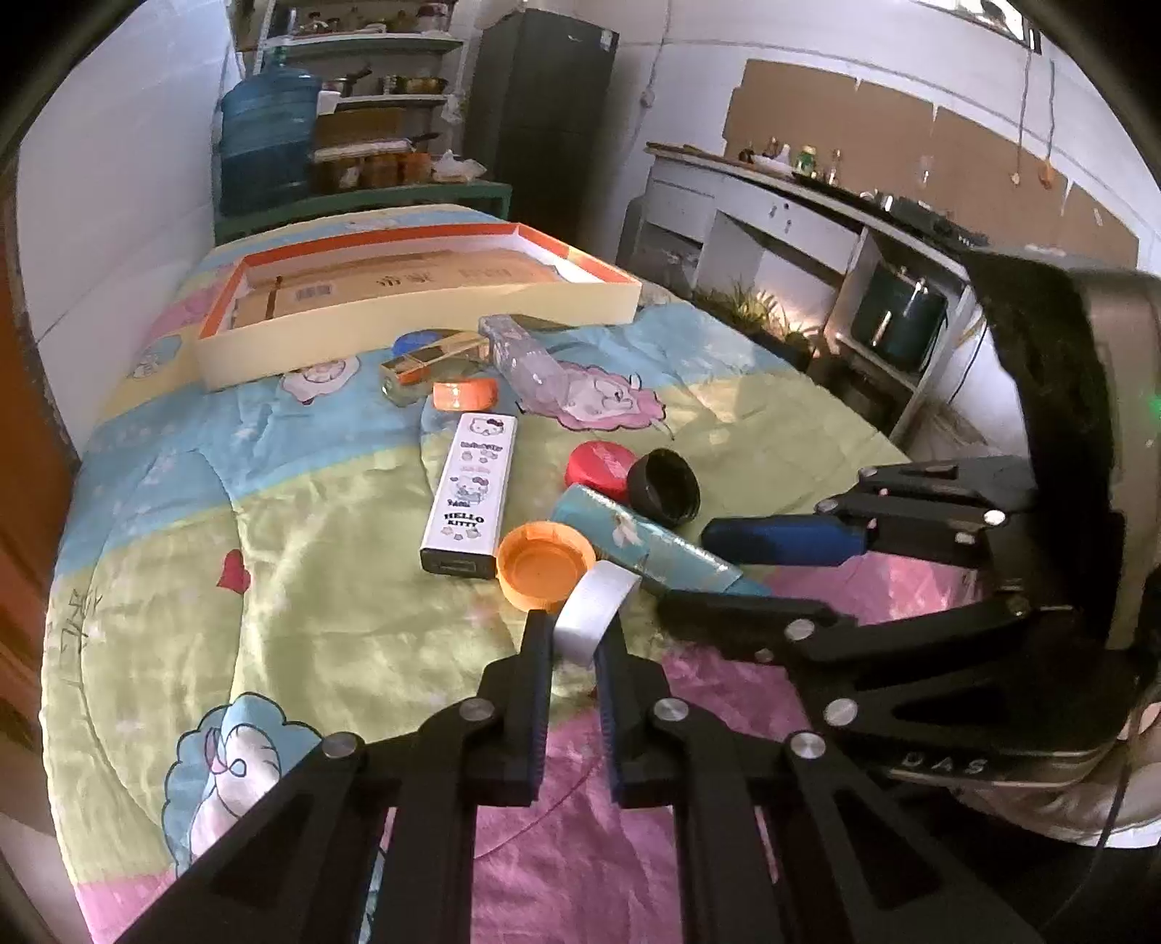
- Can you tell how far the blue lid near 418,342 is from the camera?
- 0.223 m
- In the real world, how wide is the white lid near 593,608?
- 0.012 m
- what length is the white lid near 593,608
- 0.029 m
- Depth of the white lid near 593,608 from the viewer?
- 0.110 m
